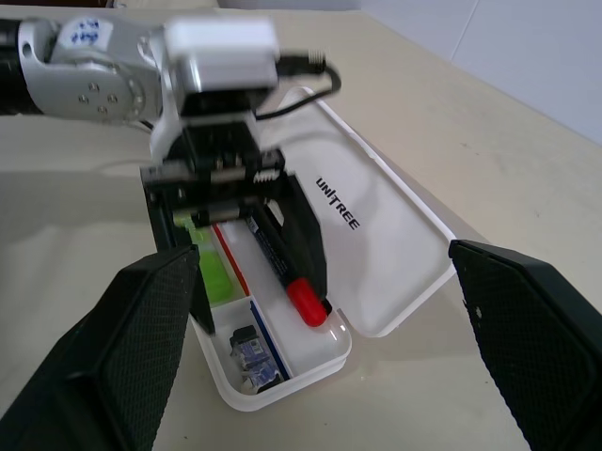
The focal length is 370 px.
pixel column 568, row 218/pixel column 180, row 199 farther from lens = Pixel column 568, row 218
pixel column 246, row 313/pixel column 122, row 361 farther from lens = Pixel column 246, row 313
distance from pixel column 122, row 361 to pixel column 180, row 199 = 14 cm
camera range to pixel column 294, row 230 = 22 cm
